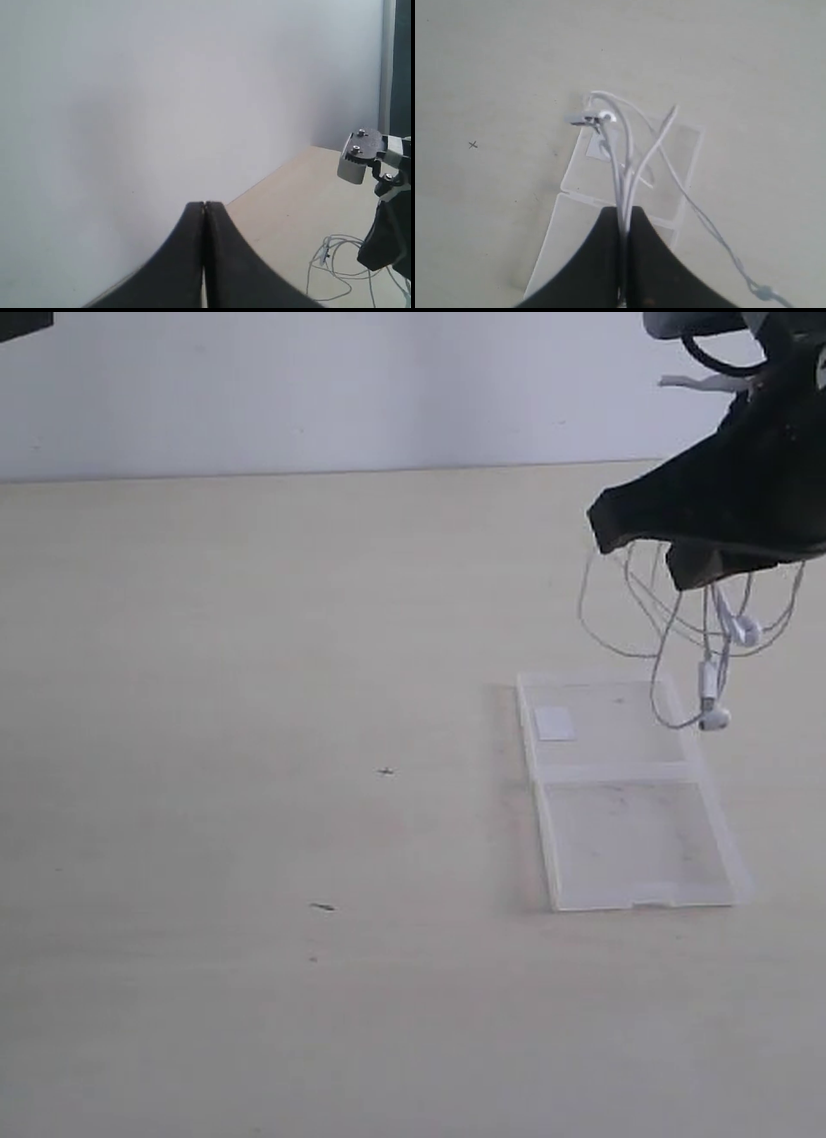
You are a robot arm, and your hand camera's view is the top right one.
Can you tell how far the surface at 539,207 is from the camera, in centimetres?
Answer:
30 cm
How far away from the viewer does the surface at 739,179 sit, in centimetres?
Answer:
30 cm
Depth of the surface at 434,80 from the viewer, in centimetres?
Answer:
32 cm
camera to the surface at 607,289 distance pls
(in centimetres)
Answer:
7 cm
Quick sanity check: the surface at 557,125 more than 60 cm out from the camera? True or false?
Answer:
false
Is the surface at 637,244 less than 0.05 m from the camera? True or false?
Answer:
false
